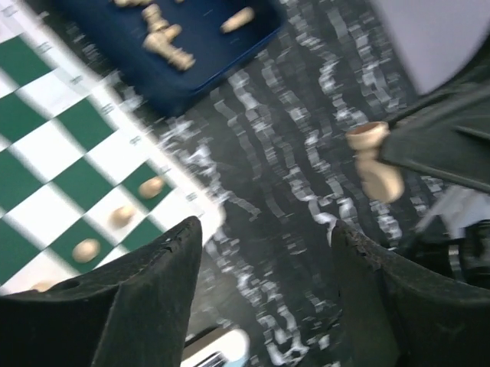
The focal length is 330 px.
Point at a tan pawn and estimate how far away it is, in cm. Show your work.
Position in the image: (383, 186)
Endpoints: (364, 125), (389, 202)
Apparent size = sqrt((389 - 364)**2 + (202 - 125)**2) = 81 px
True size ~ 3.8 cm
Depth = focal length * true size / apparent size = 330 * 3.8 / 81 = 15.5 cm
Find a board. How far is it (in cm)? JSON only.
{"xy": [56, 156], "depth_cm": 26.9}
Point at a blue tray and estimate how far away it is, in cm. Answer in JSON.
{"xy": [112, 24], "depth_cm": 27.4}
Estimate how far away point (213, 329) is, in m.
0.309
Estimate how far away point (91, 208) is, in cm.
27.5
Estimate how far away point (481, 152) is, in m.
0.149
